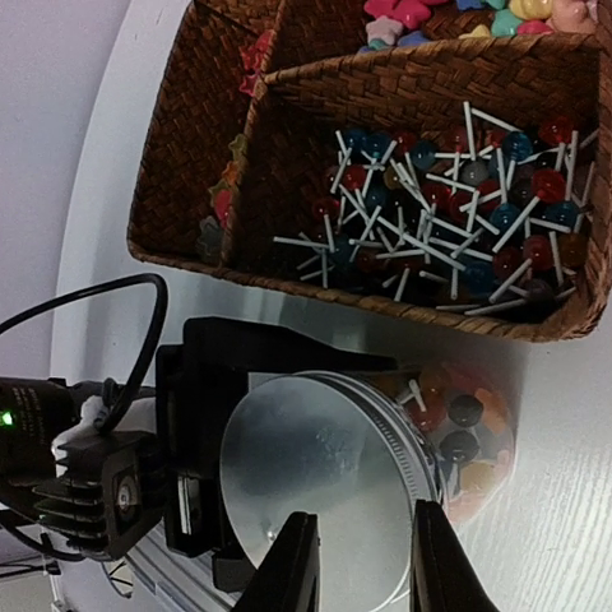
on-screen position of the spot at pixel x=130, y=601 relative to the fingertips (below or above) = Below.
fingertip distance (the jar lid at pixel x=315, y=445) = 1.5 inches.
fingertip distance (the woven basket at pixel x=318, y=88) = 7.2 inches.
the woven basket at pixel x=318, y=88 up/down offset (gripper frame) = Up: 3.8 inches.
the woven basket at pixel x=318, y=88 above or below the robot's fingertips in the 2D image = Above.
